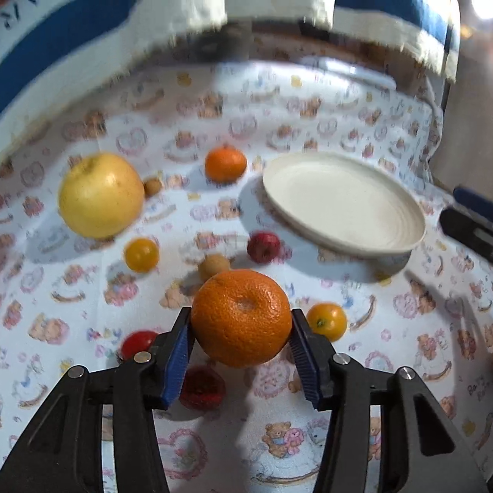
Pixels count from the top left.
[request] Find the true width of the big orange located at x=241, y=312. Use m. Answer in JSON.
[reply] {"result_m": 0.046}
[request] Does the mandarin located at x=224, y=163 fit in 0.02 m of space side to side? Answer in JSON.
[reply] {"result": false}
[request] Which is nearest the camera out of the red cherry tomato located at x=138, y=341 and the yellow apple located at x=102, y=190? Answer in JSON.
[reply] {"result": "red cherry tomato"}
